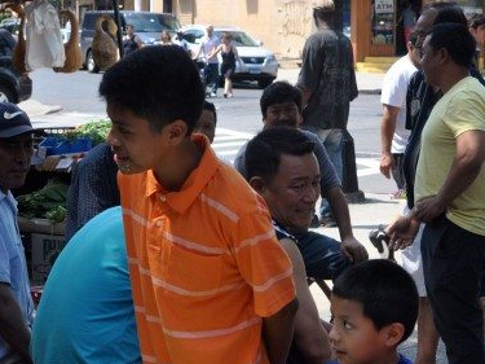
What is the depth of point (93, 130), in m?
10.012
